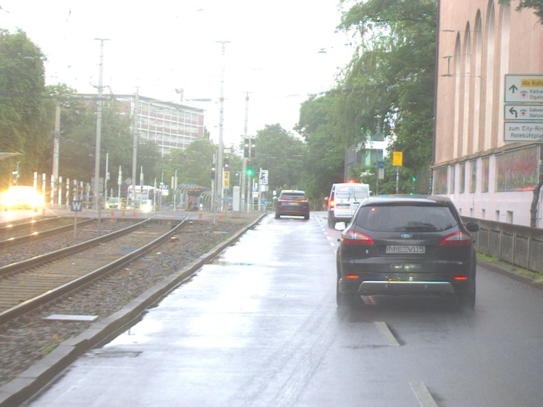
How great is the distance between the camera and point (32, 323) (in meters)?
18.3

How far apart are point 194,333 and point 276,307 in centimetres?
379

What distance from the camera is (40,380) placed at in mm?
12397

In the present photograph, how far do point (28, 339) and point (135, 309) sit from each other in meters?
2.85

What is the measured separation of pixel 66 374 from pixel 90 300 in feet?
27.1

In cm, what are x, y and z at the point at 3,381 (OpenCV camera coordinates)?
(-196, 129, 1261)

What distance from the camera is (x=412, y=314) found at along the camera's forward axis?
20876 millimetres

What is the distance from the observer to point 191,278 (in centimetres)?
2726

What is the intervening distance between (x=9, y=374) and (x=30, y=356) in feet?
3.44

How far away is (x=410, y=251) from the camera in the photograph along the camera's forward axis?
2096cm

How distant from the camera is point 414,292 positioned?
21.8 meters

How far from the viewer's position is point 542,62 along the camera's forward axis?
156ft

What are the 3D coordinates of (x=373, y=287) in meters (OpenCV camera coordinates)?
(1.26, 1.03, 21.09)

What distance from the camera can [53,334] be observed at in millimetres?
16728

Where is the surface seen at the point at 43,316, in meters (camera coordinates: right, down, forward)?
(-2.52, 1.24, 18.97)

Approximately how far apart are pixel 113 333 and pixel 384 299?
723 centimetres

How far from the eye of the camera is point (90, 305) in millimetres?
20397
